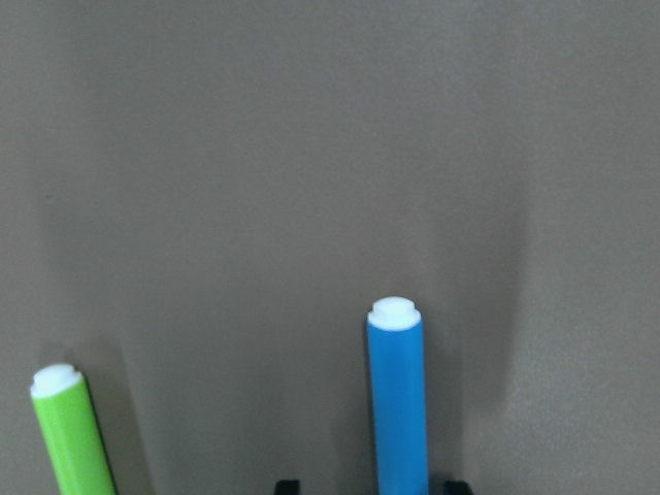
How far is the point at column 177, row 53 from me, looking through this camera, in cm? 13.2 centimeters.
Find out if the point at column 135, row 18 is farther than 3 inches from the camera Yes.
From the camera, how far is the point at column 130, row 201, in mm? 143 millimeters.
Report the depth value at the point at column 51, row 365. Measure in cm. 15.7 centimeters.
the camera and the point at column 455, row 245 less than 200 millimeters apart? Yes.
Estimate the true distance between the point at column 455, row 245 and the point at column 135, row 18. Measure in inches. 4.3 inches.
